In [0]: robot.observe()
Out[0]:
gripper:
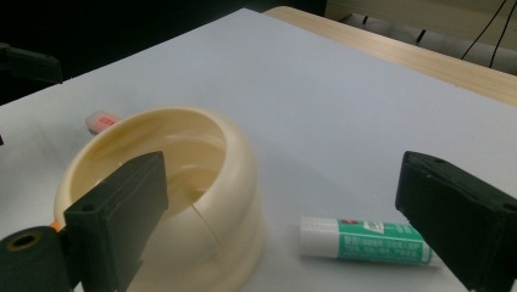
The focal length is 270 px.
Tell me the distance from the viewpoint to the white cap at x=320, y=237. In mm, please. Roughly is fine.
174 millimetres
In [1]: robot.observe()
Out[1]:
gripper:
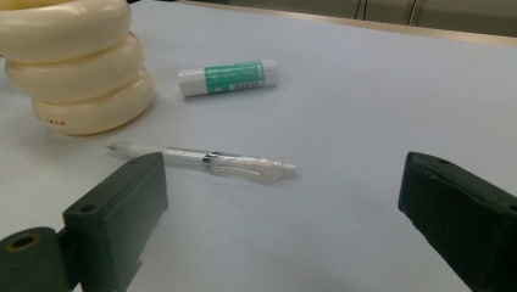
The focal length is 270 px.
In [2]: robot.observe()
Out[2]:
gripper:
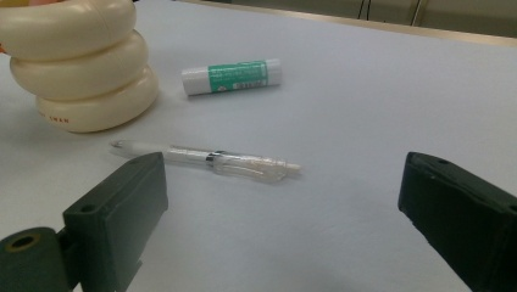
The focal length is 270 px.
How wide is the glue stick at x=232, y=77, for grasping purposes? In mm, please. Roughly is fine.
25 millimetres
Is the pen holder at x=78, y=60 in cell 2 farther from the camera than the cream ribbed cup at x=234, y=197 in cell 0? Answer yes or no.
yes
